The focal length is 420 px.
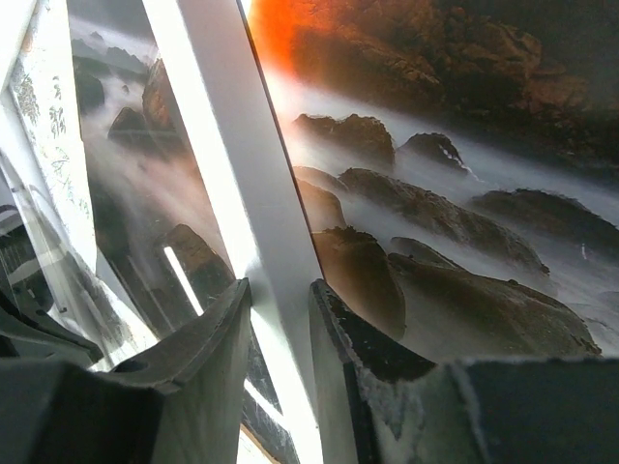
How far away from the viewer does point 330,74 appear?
13.0 centimetres

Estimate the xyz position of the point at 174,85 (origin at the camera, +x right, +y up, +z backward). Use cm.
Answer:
(-4.9, 5.3, -14.9)

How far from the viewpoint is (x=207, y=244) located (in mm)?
206

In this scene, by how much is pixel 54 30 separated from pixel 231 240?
0.704 feet

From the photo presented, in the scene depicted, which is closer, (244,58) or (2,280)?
(244,58)

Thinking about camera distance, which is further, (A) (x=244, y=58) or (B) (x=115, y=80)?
(B) (x=115, y=80)

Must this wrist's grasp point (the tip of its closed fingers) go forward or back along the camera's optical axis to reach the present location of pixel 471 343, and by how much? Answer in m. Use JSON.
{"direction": "back", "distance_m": 0.023}

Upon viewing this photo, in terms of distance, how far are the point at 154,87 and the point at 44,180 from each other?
0.25 m

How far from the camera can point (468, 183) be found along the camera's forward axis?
0.11m

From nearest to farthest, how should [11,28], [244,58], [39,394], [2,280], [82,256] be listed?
[39,394] < [244,58] < [11,28] < [82,256] < [2,280]

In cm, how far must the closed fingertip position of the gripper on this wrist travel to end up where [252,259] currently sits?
1.4

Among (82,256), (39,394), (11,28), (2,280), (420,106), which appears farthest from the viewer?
(2,280)

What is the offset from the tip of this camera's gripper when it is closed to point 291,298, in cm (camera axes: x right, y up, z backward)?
(0.4, -0.4, -0.3)

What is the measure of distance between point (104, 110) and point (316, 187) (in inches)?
6.58

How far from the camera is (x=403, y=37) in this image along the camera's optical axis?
0.366ft

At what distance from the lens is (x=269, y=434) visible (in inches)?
8.77

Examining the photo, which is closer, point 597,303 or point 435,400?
point 435,400

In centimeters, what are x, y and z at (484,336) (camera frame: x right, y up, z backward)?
(4.9, -3.0, -12.2)

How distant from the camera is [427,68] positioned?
110 mm

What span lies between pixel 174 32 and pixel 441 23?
8.8 cm

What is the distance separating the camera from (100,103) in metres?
0.24

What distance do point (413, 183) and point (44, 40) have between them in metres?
0.28

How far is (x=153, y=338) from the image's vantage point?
30.1 cm

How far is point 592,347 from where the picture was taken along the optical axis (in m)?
0.10

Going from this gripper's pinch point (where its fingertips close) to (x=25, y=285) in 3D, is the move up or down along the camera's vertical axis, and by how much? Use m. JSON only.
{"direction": "down", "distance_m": 0.037}

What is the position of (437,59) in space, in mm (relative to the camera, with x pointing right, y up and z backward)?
(32, 43, -108)

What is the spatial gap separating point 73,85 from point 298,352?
0.761 feet
